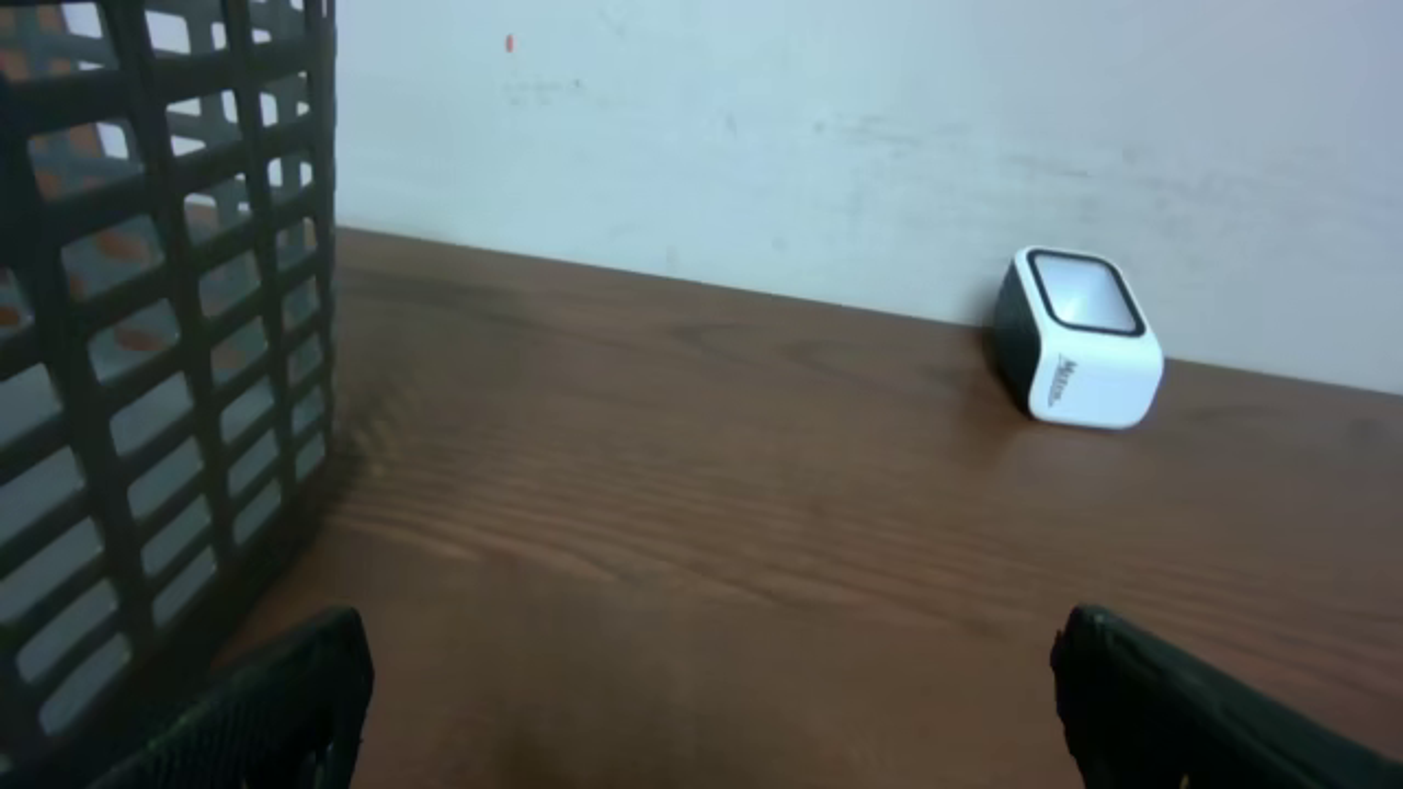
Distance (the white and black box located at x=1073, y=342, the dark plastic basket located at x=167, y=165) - 47.6cm.
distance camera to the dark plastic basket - 17.7cm.
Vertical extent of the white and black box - 8.6cm.
